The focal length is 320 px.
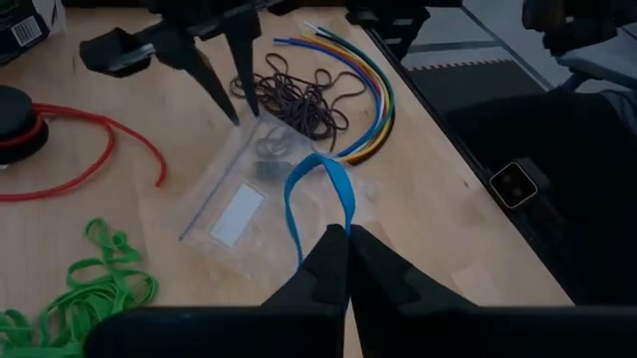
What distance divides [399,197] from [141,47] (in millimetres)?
280

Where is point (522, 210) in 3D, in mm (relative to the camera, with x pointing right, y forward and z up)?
(229, 364, -32)

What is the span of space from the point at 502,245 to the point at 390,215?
130mm

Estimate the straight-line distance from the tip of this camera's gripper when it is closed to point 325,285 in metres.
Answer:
0.046

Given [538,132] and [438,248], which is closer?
[438,248]

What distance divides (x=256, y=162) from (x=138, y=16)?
0.953 feet

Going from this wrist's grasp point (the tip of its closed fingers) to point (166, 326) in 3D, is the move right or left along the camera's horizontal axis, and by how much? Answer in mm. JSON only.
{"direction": "left", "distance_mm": 27}

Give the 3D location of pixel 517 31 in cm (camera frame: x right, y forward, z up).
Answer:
(145.3, 236.1, 111.5)

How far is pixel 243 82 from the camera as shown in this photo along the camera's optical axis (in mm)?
263

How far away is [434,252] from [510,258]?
0.090 meters

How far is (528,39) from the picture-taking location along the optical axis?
232.5 centimetres

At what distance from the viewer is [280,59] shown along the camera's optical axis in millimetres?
450

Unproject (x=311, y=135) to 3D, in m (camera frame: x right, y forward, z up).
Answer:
(-0.011, 0.372, 0.053)

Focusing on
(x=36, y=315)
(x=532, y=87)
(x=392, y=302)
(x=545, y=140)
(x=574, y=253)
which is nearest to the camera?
(x=392, y=302)

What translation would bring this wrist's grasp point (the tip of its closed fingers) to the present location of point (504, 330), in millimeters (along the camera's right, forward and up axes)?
(11, -73, 2)

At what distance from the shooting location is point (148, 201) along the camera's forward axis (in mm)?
292

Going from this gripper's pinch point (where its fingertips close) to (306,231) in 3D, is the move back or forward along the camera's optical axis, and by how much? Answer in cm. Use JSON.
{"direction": "forward", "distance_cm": 20.0}

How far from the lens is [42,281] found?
23.8 centimetres

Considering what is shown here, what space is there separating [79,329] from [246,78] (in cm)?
21.7

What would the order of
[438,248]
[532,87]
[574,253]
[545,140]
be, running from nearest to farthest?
1. [438,248]
2. [574,253]
3. [545,140]
4. [532,87]

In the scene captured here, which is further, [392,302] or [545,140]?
[545,140]

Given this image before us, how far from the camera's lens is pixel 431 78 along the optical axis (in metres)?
1.783

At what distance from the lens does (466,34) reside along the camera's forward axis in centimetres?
217.7

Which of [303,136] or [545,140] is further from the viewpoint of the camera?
[545,140]

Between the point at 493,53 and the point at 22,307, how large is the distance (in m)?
2.499

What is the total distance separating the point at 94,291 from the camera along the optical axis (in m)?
0.233

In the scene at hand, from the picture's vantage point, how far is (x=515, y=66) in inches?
81.75
